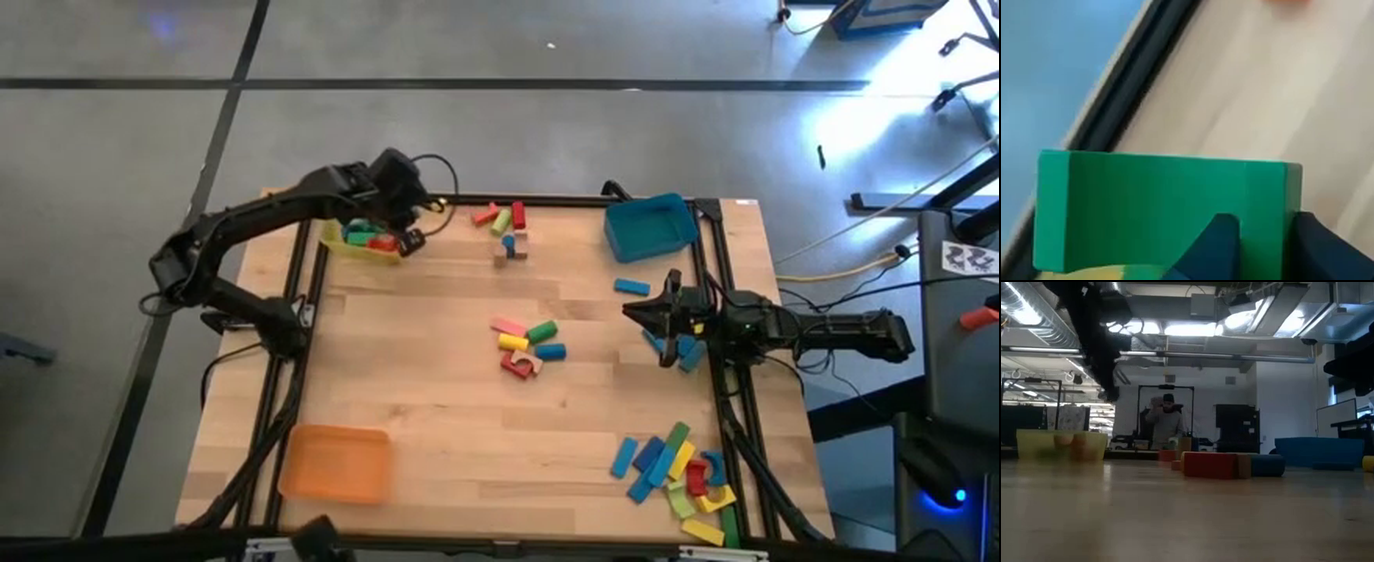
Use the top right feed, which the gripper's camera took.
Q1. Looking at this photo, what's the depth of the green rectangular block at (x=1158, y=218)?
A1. 0.111 metres.

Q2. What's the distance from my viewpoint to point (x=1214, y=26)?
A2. 0.291 metres from the camera.

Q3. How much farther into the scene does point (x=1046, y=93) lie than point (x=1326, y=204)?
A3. Roughly 1.063 metres.

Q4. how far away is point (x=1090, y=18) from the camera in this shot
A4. I'd estimate 1.308 metres.

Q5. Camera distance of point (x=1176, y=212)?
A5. Roughly 0.110 metres.

